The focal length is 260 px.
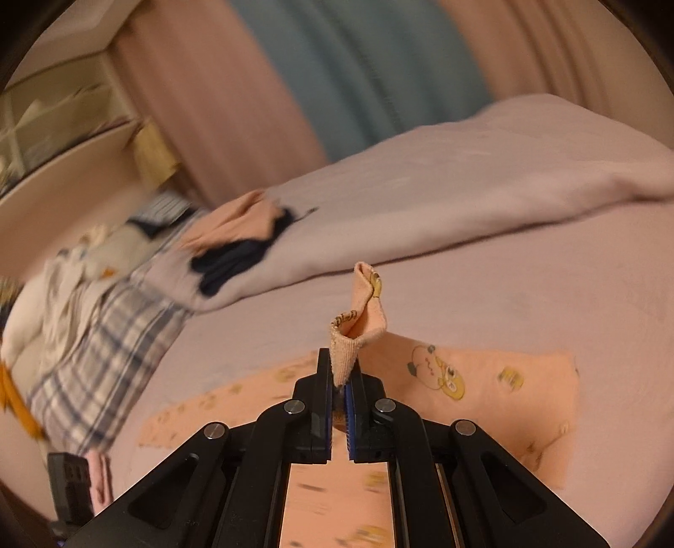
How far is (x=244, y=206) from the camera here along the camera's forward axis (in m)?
0.654

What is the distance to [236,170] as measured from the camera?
1.291 metres

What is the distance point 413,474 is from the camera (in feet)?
0.169

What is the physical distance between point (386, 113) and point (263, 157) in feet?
2.200

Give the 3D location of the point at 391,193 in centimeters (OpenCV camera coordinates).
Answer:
(13.1, -22.9, 58.9)

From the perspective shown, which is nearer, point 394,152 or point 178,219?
point 394,152

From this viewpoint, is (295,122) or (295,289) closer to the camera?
(295,289)

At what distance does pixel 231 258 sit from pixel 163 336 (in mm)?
361

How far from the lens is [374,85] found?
2.771 feet

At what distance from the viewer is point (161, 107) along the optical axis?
3.378 ft

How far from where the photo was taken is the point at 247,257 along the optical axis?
2.043 feet

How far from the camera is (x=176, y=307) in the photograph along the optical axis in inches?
30.47

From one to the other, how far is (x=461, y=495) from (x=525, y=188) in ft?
1.495

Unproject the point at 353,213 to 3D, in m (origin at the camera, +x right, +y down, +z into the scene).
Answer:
(0.039, -0.173, 0.582)

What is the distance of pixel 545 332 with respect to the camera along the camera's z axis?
0.232 m

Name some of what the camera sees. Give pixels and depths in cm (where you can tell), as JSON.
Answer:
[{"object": "plaid pillow", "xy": [104, 345]}, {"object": "rumpled pale blanket", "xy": [464, 202], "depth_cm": 39.5}, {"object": "ribbed cuff", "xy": [346, 358], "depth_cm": 9.6}]

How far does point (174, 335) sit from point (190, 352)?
114mm

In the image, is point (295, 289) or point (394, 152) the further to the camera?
point (394, 152)
